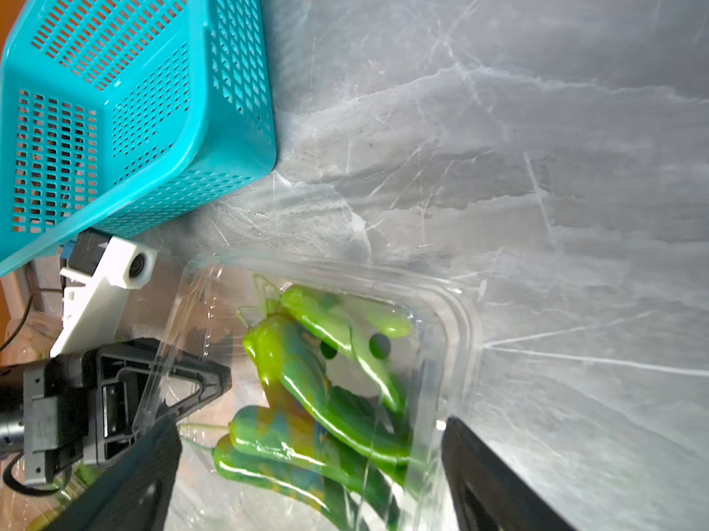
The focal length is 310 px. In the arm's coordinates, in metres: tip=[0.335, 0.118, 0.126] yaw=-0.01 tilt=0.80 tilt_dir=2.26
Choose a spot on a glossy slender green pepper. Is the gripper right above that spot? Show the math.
Glossy slender green pepper: at (281, 436)
Going straight down, the gripper lands at: (414, 367)
Error right in the picture ≈ -0.051 m
Error up in the picture ≈ -0.028 m
Picture right, in the arm's axes = (cos(yaw), sin(yaw)) = (cos(-0.01), sin(-0.01)) = (1.000, -0.010)
Picture up, in the arm's axes = (-sin(yaw), cos(yaw)) = (0.010, 1.000)
Move = error right · picture right + error up · picture up = -0.051 · (1.000, -0.010) + (-0.028) · (0.010, 1.000) = (-0.051, -0.027) m
Target = tip + move = (0.335, 0.118) + (-0.051, -0.027) = (0.284, 0.091) m
Length of the move = √((-0.051)² + (-0.027)²) = 0.058 m
Lined up (within 0.02 m)? 0.058 ≥ 0.02, so no
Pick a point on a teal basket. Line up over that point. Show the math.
Teal basket: at (136, 119)
Going straight down, the gripper lands at: (414, 367)
Error right in the picture ≈ -0.328 m
Error up in the picture ≈ 0.243 m
Picture right, in the arm's axes = (cos(yaw), sin(yaw)) = (cos(-0.01), sin(-0.01)) = (1.000, -0.010)
Picture up, in the arm's axes = (-sin(yaw), cos(yaw)) = (0.010, 1.000)
Move = error right · picture right + error up · picture up = -0.328 · (1.000, -0.010) + 0.243 · (0.010, 1.000) = (-0.326, 0.246) m
Target = tip + move = (0.335, 0.118) + (-0.326, 0.246) = (0.009, 0.364) m
Length of the move = √((-0.326)² + 0.246²) = 0.408 m
Lined up to begin with (within 0.02 m)? 0.408 ≥ 0.02, so no
